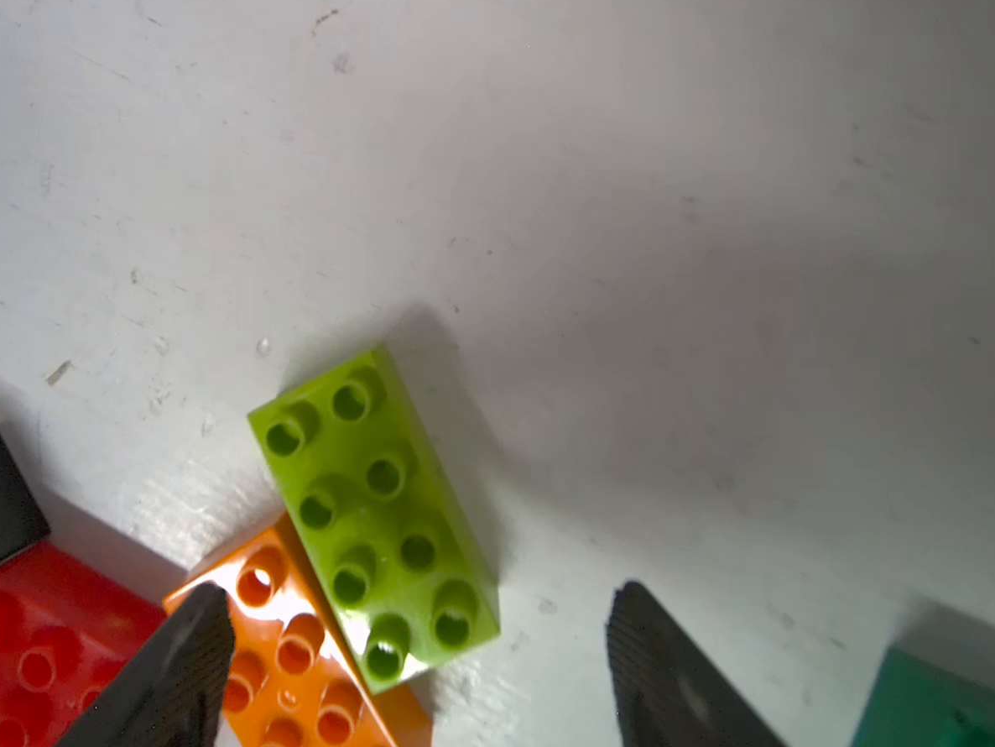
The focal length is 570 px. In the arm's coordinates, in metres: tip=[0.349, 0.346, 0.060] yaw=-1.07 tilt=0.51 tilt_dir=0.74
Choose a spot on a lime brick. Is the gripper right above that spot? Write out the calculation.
Lime brick: pixel (371, 517)
Spot straight below the gripper: (437, 549)
Gap right in the picture: about -0.015 m
Gap up in the picture: about 0.006 m
Picture right, in the arm's axes = (cos(yaw), sin(yaw)) = (cos(-1.07), sin(-1.07)) = (0.480, -0.877)
Picture up, in the arm's axes = (-sin(yaw), cos(yaw)) = (0.877, 0.480)
Move = gap right * picture right + gap up * picture up = -0.015 * (0.480, -0.877) + 0.006 * (0.877, 0.480) = (-0.002, 0.016) m
Target = tip + move = (0.349, 0.346) + (-0.002, 0.016) = (0.347, 0.362) m
Distance to move = sqrt((-0.002)^2 + 0.016^2) = 0.016 m
Lined up (within 0.02 m)? 0.016 < 0.02, so yes
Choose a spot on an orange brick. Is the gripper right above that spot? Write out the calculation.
Orange brick: pixel (308, 672)
Spot straight below the gripper: (437, 549)
Gap right in the picture: about -0.027 m
Gap up in the picture: about -0.025 m
Picture right, in the arm's axes = (cos(yaw), sin(yaw)) = (cos(-1.07), sin(-1.07)) = (0.480, -0.877)
Picture up, in the arm's axes = (-sin(yaw), cos(yaw)) = (0.877, 0.480)
Move = gap right * picture right + gap up * picture up = -0.027 * (0.480, -0.877) + (-0.025) * (0.877, 0.480) = (-0.035, 0.012) m
Target = tip + move = (0.349, 0.346) + (-0.035, 0.012) = (0.314, 0.358) m
Distance to move = sqrt((-0.035)^2 + 0.012^2) = 0.037 m
Lined up (within 0.02 m)? 0.037 >= 0.02, so no
